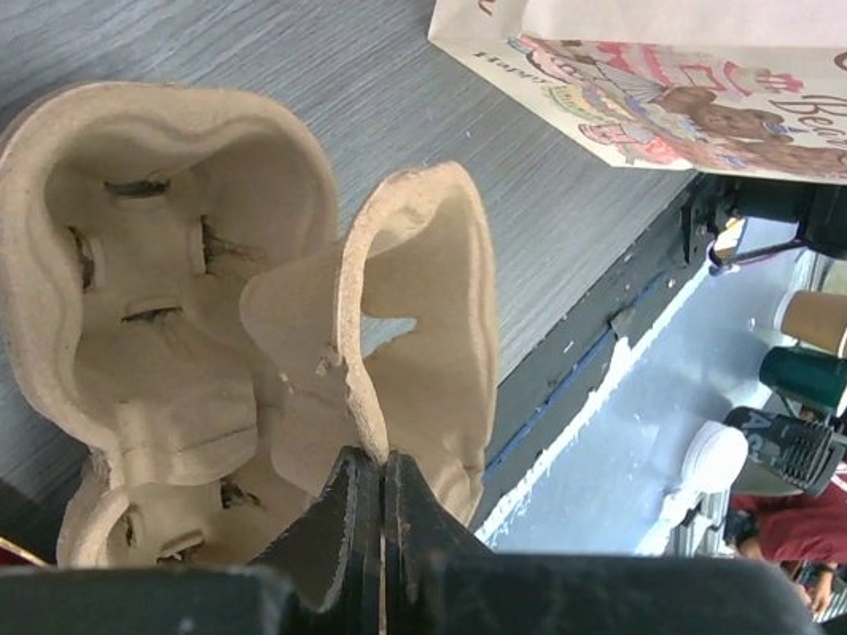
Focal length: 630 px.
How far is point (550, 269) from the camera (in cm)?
43.2
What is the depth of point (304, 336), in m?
0.153
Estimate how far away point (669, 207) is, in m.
0.529
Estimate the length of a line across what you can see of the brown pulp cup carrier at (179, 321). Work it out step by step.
True size ≈ 13.7 cm
Edges: (5, 331), (493, 305)
Apparent size = √((493 - 5)² + (331 - 305)²) = 489 px
